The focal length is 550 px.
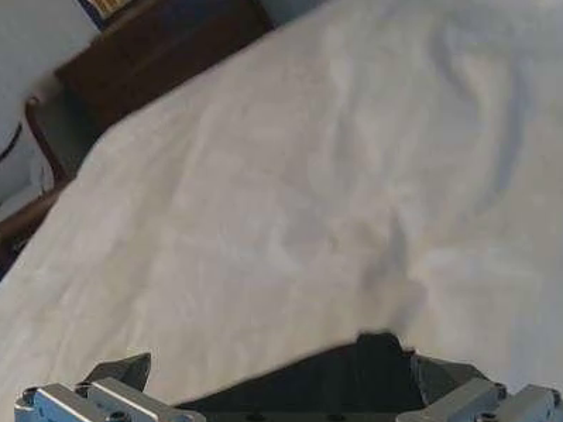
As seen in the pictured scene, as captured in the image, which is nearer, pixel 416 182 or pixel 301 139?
pixel 416 182

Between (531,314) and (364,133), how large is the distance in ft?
1.129

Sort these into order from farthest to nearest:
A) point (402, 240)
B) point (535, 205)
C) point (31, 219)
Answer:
point (31, 219)
point (402, 240)
point (535, 205)

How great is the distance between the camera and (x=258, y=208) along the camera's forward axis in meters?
0.629

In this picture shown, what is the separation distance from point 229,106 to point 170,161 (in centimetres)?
18.1

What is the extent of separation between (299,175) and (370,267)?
0.689 feet

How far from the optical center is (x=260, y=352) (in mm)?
442

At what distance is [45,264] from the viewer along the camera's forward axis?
931 mm

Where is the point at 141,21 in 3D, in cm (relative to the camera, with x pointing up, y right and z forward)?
(99.9, -73.9, 293.7)

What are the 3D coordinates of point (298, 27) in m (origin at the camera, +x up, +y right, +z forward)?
(0.471, 0.043, 1.448)

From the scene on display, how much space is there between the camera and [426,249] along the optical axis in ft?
1.406

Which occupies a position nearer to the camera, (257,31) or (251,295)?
(251,295)

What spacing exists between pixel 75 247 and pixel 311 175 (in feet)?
1.564

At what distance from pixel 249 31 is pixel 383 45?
232.4 cm

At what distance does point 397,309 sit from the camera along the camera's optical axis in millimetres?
399

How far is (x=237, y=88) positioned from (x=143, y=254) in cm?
58.3

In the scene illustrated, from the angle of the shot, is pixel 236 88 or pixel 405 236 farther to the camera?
pixel 236 88

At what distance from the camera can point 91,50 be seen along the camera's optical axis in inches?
117.64

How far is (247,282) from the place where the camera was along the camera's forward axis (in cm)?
53.1

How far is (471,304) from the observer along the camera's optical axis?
35.7 cm

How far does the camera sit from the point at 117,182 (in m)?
1.063

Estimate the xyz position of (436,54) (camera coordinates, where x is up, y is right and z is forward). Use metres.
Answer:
(0.186, 0.184, 0.675)

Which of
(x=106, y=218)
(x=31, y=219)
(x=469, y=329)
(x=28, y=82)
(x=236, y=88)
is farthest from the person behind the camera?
(x=28, y=82)
